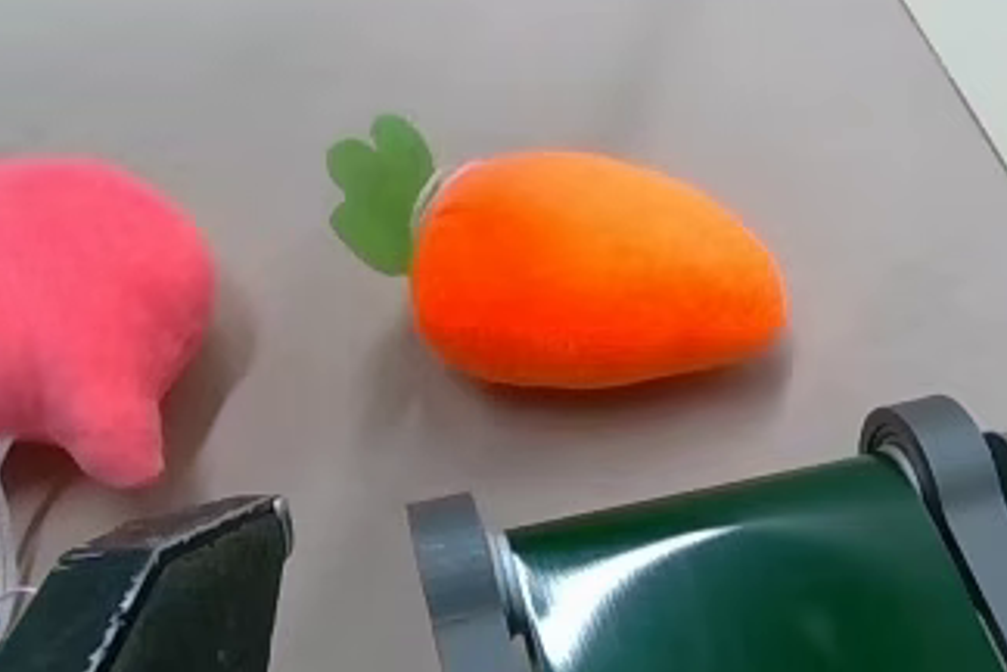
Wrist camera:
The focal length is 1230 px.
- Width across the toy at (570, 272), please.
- Around 0.060 metres across.
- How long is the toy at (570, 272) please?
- Somewhere around 0.119 metres.
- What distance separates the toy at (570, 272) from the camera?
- About 0.298 metres from the camera.
